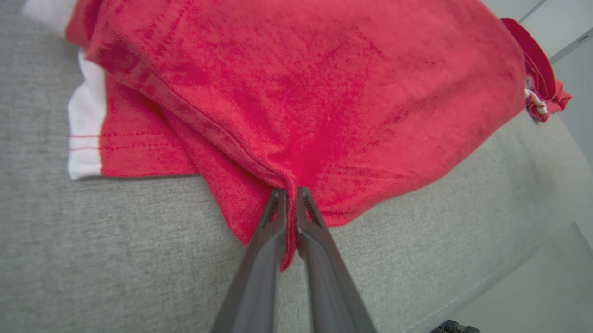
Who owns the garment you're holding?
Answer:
I can't tell from the photo who owns it.
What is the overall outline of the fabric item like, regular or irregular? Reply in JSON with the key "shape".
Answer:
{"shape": "irregular"}
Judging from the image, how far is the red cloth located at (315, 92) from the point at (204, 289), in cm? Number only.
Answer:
11
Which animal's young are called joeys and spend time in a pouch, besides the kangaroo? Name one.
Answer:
The koala
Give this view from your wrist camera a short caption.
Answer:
Gripper pinching a red garment
